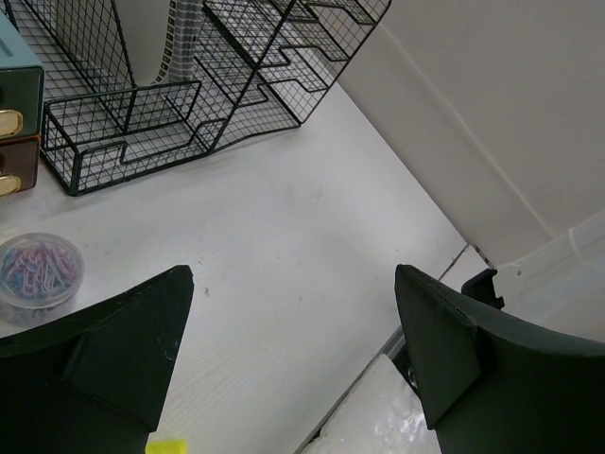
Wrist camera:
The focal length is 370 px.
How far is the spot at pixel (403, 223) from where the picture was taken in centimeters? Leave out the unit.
67.3
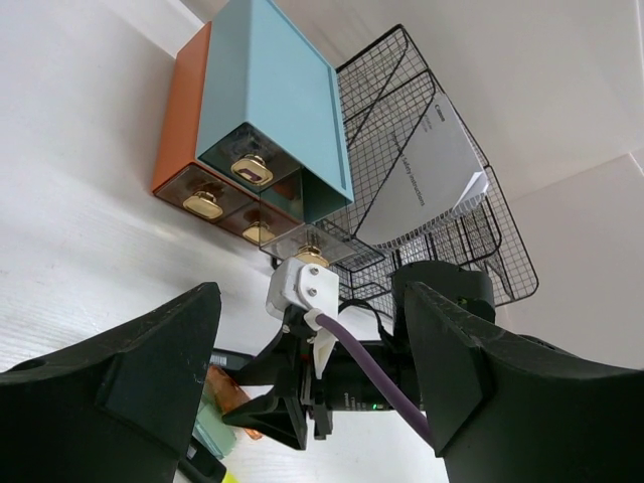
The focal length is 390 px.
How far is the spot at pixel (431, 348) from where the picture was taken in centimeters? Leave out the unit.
11.3
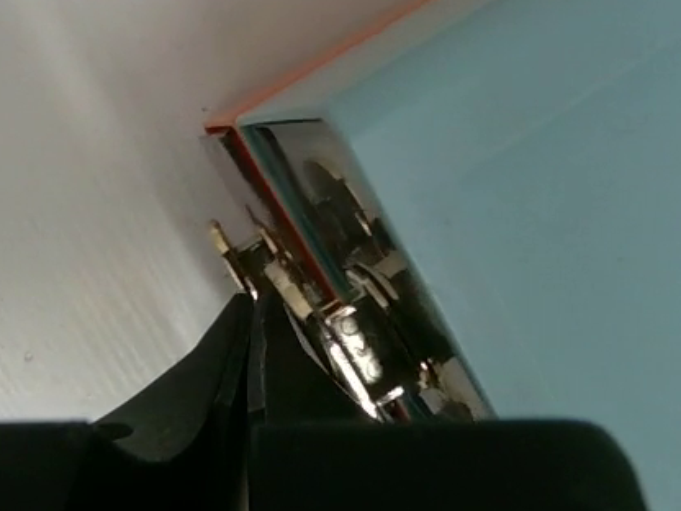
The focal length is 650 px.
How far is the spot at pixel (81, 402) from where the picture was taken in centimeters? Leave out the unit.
21.0
